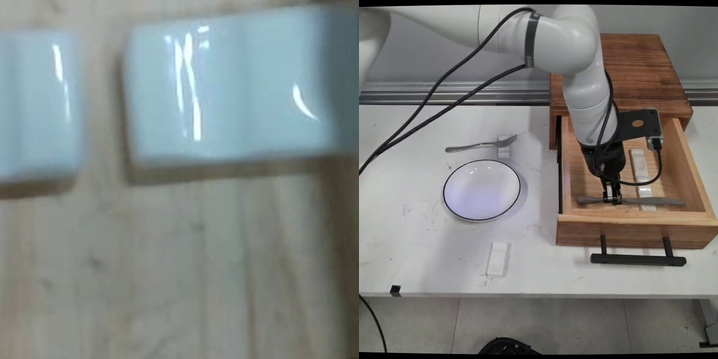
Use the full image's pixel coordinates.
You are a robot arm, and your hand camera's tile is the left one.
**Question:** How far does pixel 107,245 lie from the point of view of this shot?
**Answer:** The camera depth at pixel 107,245 is 24.0 centimeters.

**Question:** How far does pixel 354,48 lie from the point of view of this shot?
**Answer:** The camera depth at pixel 354,48 is 23.8 centimeters.

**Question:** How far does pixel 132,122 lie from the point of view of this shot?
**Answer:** The camera depth at pixel 132,122 is 23.9 centimeters.

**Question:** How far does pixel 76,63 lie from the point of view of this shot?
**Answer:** The camera depth at pixel 76,63 is 24.5 centimeters.

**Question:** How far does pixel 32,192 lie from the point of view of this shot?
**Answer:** The camera depth at pixel 32,192 is 24.3 centimeters.

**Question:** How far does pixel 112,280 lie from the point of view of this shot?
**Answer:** The camera depth at pixel 112,280 is 23.9 centimeters.

